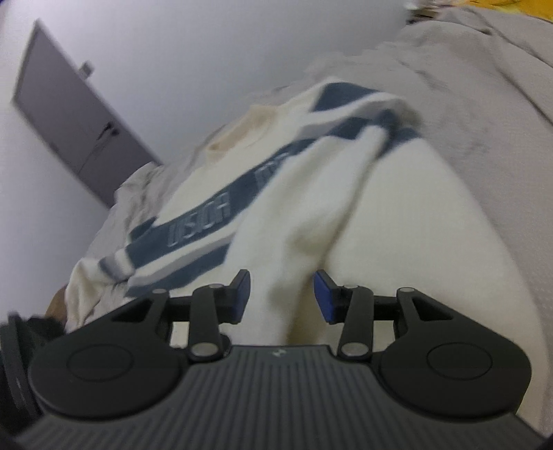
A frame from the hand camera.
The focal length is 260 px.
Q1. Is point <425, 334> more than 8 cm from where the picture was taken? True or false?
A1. false

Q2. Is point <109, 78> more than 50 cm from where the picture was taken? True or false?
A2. true

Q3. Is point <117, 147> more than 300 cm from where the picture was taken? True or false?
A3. false

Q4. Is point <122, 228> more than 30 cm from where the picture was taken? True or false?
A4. true

